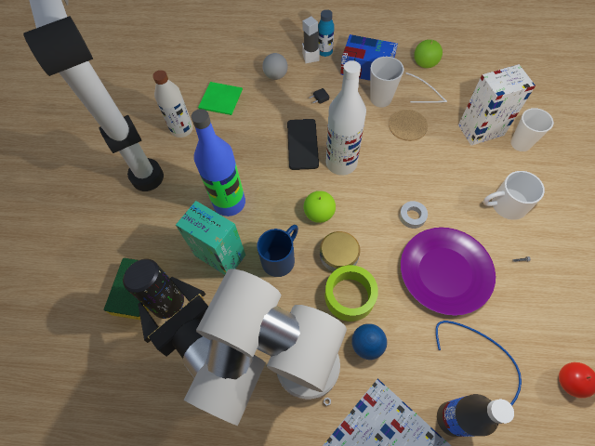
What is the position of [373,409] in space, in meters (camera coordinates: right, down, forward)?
(0.140, 0.346, 0.813)

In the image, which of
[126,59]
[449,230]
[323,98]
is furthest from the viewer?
[126,59]

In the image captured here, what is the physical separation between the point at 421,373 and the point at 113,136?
0.750 meters

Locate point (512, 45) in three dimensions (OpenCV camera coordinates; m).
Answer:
(0.597, -0.494, 1.217)

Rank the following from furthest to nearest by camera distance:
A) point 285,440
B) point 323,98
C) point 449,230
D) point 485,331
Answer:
point 323,98, point 449,230, point 485,331, point 285,440

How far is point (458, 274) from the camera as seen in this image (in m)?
0.921

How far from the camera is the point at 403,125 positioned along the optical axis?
109.8cm

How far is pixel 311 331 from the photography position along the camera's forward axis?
64.2cm

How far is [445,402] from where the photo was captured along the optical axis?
31.35 inches

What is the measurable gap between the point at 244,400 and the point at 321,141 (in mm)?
649

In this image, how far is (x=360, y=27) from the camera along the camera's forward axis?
1264mm

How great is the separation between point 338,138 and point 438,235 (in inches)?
11.81

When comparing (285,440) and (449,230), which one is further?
(449,230)

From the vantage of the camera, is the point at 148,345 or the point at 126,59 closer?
the point at 148,345

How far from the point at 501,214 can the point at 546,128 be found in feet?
0.753

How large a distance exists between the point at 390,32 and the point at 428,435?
1034mm

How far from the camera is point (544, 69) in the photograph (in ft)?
3.852

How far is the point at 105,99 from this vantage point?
0.733m

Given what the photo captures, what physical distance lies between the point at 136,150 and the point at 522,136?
0.867 meters

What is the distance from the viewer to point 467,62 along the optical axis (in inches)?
46.93

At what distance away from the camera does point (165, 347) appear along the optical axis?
73.0 centimetres

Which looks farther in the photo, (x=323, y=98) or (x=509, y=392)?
(x=323, y=98)

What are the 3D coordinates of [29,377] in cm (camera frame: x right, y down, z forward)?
(-52.3, 30.2, 85.5)
